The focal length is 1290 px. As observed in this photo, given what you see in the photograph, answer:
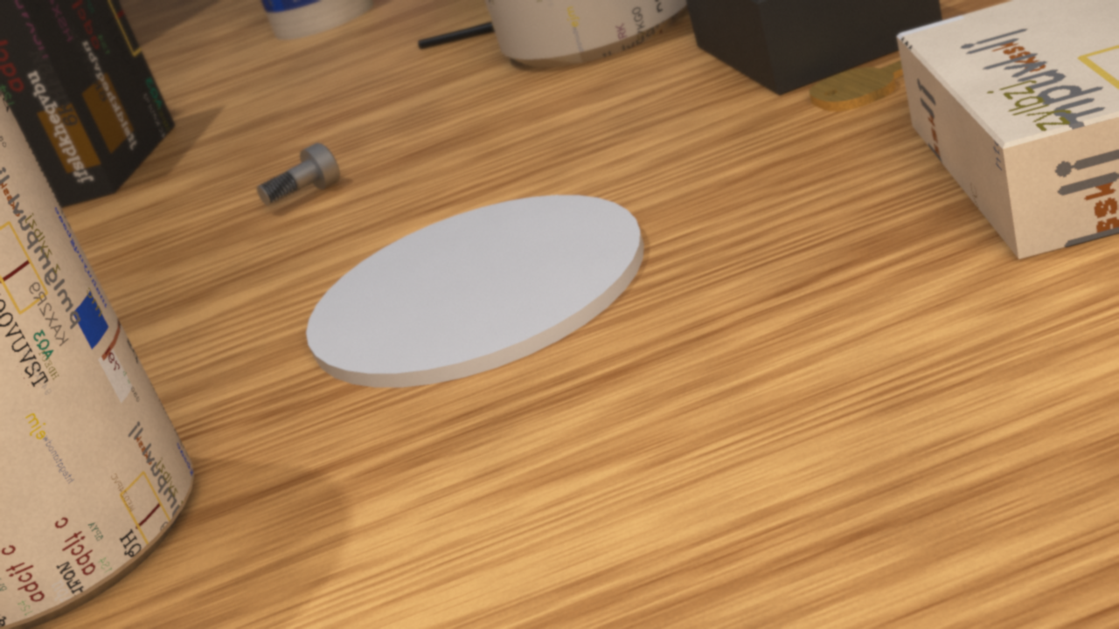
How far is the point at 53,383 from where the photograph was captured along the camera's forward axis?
0.248m

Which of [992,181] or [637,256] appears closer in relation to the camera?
[992,181]

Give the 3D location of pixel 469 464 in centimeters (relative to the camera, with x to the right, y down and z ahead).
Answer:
(-1.9, 3.1, 26.8)

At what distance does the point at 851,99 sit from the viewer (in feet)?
1.220

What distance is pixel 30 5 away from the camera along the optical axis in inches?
19.23

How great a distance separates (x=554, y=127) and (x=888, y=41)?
0.111 meters

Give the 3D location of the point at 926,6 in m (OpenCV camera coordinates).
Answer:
(0.113, -0.095, 0.399)

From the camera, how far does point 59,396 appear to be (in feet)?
0.819

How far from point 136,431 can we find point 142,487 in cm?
1.2

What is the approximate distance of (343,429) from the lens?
29.6 cm

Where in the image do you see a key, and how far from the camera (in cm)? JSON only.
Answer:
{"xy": [855, 87], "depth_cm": 37.9}

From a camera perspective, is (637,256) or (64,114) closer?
(637,256)

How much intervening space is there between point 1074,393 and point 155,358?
0.802 feet

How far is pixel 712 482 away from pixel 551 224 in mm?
132

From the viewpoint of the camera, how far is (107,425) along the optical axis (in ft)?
0.851

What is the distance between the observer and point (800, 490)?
0.750ft

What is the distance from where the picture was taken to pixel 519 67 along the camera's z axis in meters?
0.509

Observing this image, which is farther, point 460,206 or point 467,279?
point 460,206
